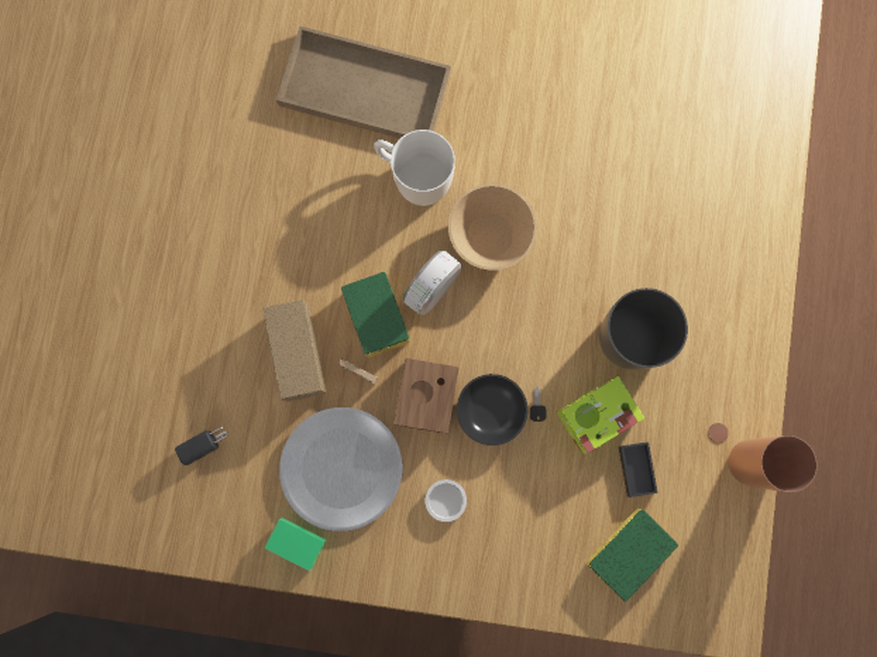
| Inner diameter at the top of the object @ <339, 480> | 15 cm |
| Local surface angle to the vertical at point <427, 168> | 90 deg |
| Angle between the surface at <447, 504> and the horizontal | 0 deg |
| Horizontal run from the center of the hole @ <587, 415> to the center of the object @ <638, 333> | 13 cm |
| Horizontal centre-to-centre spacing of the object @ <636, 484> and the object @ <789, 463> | 15 cm |
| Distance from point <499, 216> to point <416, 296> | 18 cm |
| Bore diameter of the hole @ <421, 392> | 3 cm |
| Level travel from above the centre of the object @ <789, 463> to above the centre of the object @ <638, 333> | 23 cm |
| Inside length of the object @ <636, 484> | 6 cm |
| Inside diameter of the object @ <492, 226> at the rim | 11 cm |
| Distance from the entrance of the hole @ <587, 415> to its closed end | 2 cm |
